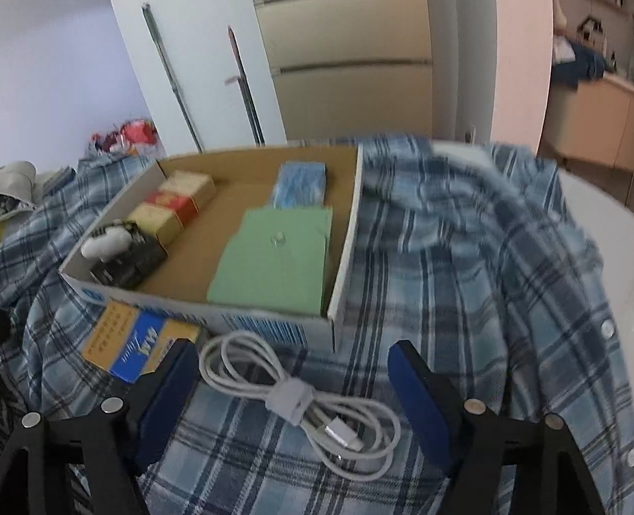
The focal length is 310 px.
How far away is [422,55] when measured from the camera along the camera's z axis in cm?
75.2

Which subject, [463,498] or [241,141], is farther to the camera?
[241,141]

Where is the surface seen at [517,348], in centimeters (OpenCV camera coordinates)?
(11.8, 5.1, 14.5)

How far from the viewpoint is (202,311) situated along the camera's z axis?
6.69 inches

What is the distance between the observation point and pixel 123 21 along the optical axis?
104.5cm

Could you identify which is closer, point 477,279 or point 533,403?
point 533,403

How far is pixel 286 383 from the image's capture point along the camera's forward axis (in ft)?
0.485

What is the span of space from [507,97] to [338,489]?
121.0 centimetres

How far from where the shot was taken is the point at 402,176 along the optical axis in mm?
286

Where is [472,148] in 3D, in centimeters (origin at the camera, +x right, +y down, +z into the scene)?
(20.1, -13.9, 34.1)

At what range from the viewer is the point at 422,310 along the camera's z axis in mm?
190

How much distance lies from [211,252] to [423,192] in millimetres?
193

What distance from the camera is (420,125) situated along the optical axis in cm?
93.0

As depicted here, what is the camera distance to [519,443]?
57 millimetres

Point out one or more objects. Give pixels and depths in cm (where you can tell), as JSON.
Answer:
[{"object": "coiled white cable", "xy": [301, 399]}, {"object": "green pouch", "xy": [276, 258], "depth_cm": 19.7}, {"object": "plaid shirt", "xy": [467, 278], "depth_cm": 20.0}]

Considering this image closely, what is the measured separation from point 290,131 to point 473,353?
1.008 meters

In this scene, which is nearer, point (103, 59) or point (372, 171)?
point (372, 171)

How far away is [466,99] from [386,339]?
140.2 centimetres
